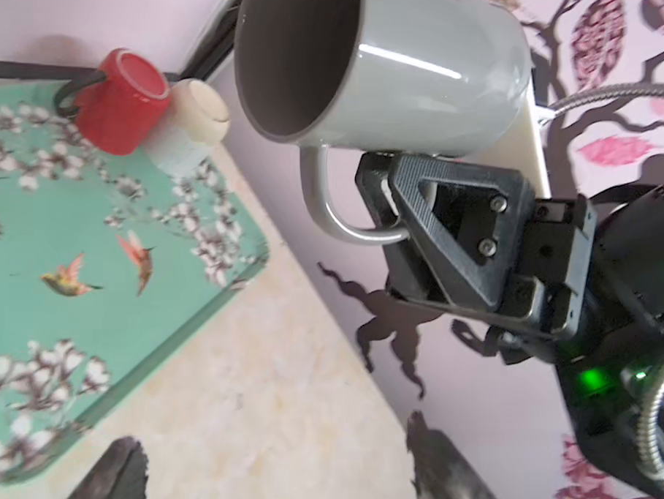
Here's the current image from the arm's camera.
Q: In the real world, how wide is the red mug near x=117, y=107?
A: 11.0 cm wide.
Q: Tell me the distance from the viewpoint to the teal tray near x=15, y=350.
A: I'd estimate 37.8 cm.
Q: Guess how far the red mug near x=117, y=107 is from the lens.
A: Somewhere near 54.3 cm.
